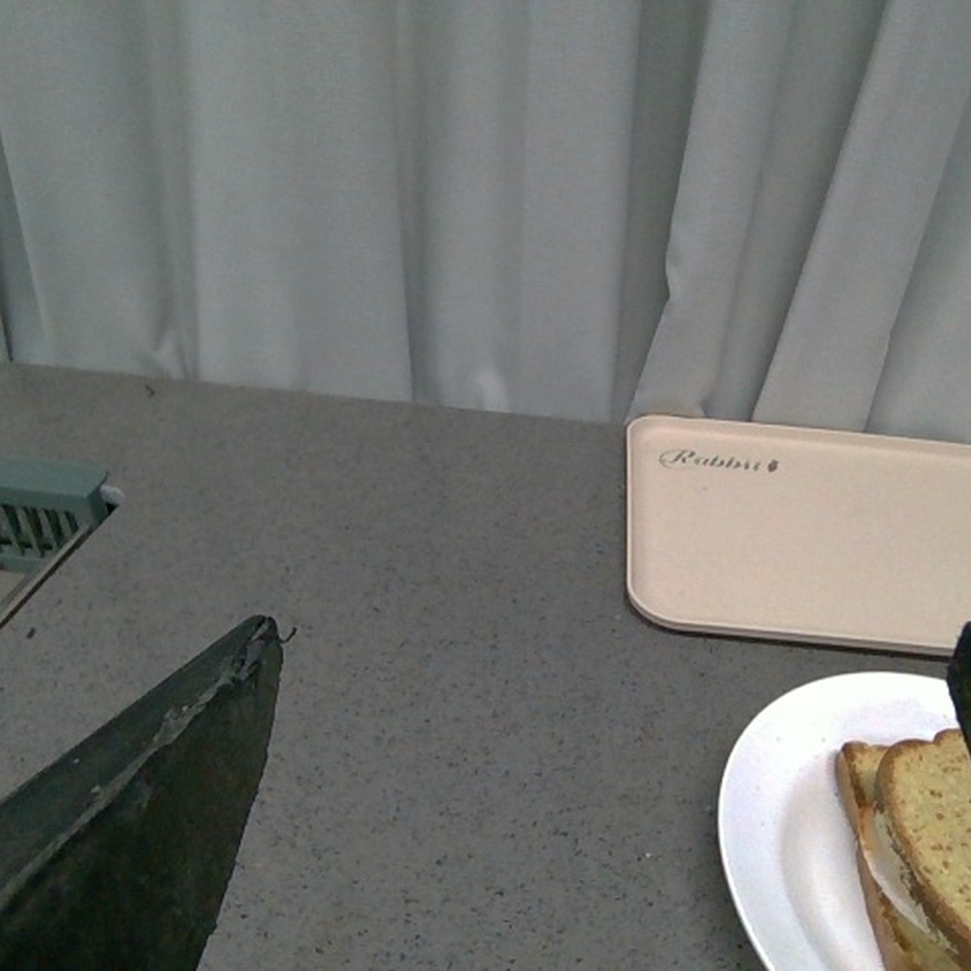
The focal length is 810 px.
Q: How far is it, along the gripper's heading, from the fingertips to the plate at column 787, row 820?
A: approx. 6.8 inches
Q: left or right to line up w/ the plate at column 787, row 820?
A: right
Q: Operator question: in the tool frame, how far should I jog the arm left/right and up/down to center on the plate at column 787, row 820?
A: right by 4.3 inches / down by 10.0 inches
